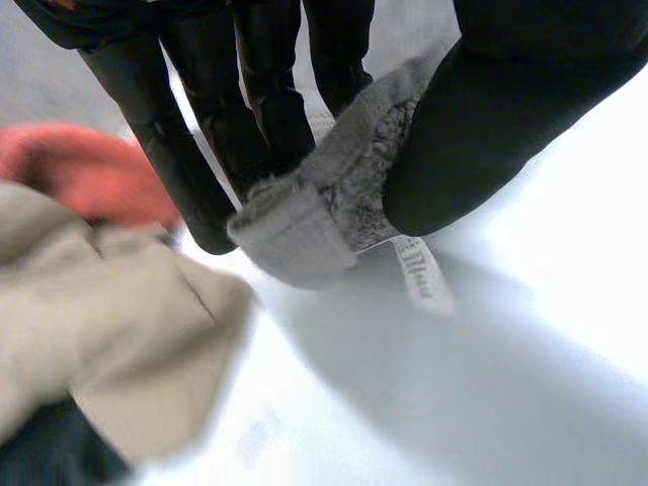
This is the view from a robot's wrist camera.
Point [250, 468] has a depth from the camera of 17.2 cm.
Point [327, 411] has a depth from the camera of 16.9 cm.
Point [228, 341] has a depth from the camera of 21.1 cm.
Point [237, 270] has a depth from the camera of 24.3 cm.
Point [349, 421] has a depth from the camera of 16.4 cm.
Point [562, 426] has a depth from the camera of 14.1 cm.
